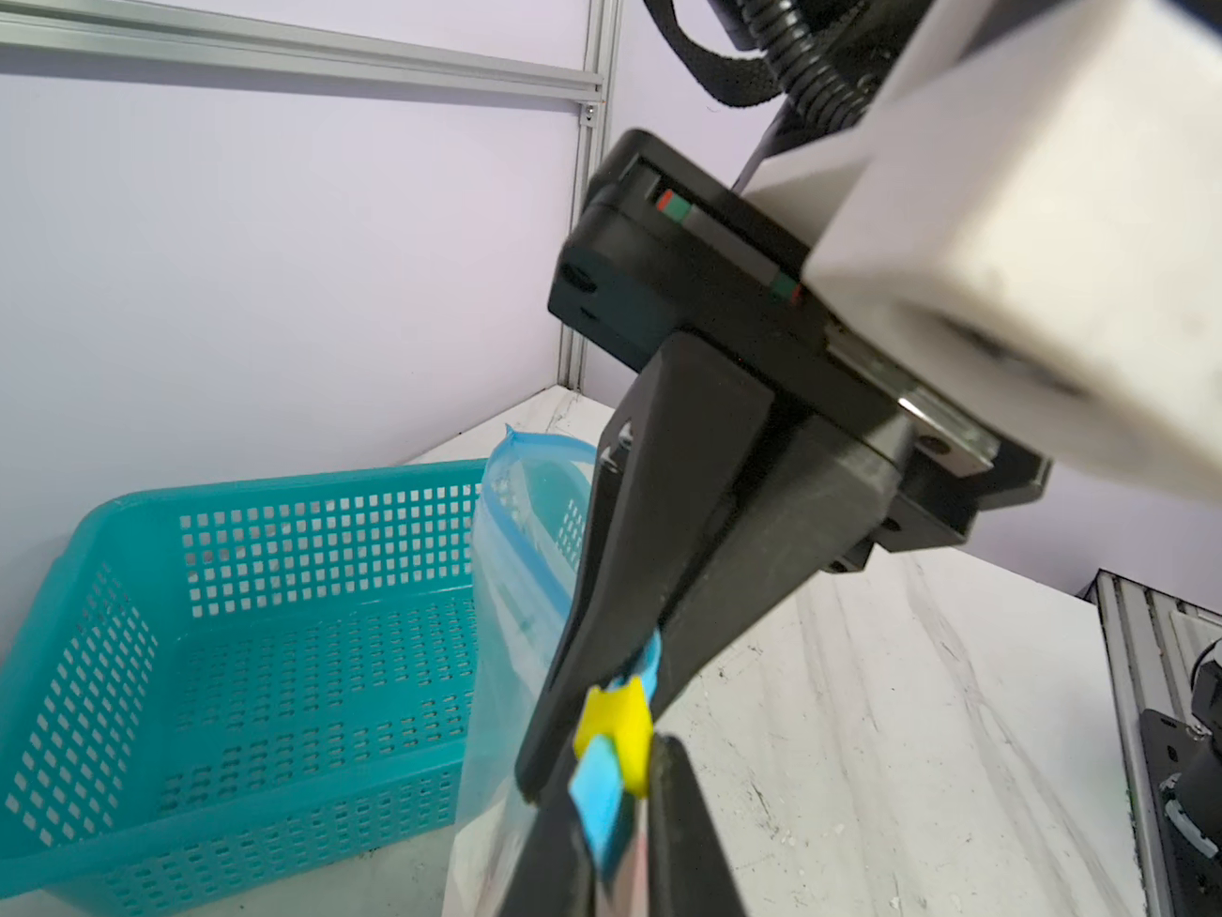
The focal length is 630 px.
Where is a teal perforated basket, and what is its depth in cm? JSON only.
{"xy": [220, 731], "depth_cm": 41.7}
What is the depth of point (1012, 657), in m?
0.581
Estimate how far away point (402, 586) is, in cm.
53.4
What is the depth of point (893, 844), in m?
0.417
